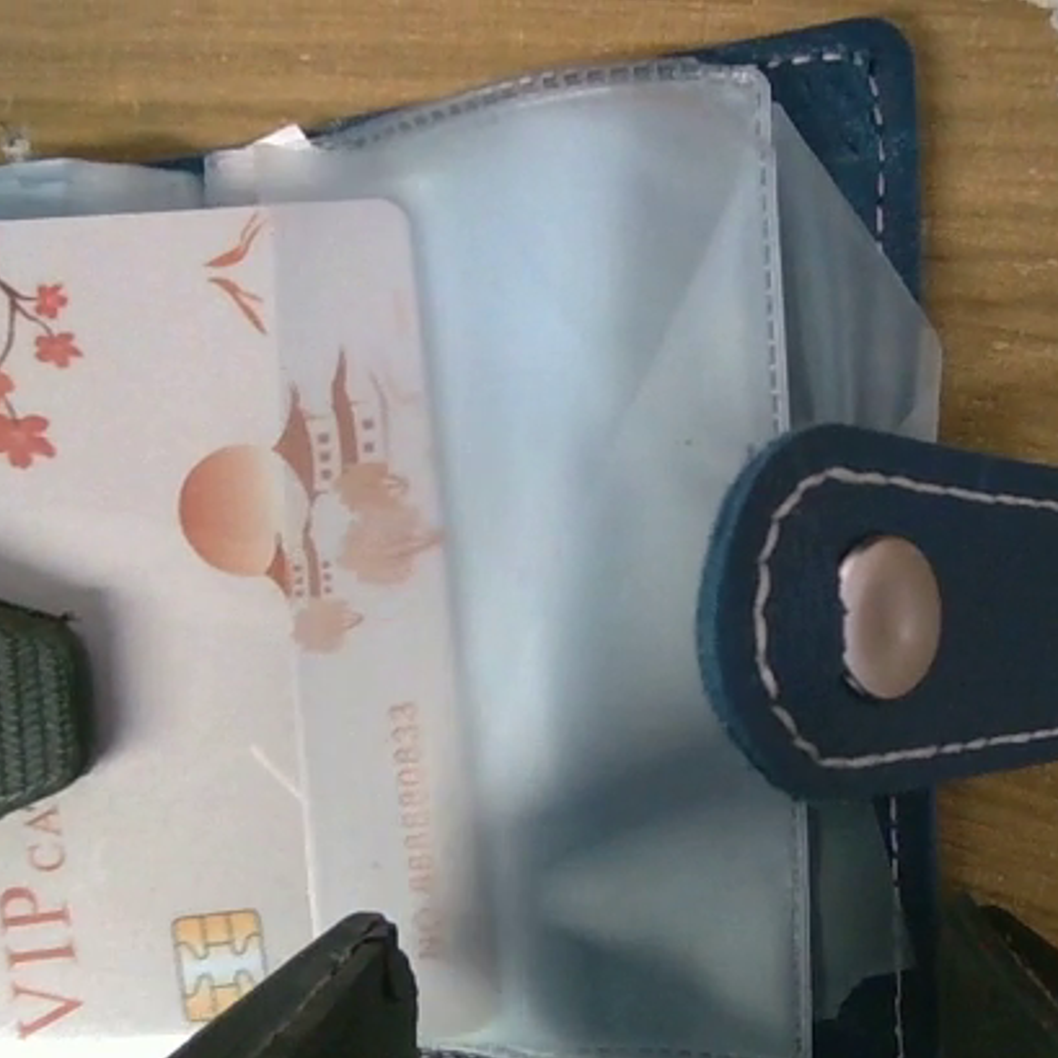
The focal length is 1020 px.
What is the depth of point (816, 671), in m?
0.065
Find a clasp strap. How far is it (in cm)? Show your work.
Position in the image: (979, 554)
Endpoints: (876, 796), (910, 441)
Apparent span = sqrt((910 - 876)^2 + (796 - 441)^2) = 357 px
Actual span ≈ 2.4 cm
Distance = focal length * actual span / apparent span = 1020 * 2.4 / 357 = 6.9 cm
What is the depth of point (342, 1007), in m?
0.081
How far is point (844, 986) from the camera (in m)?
0.096
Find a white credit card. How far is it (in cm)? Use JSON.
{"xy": [153, 593], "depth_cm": 10.0}
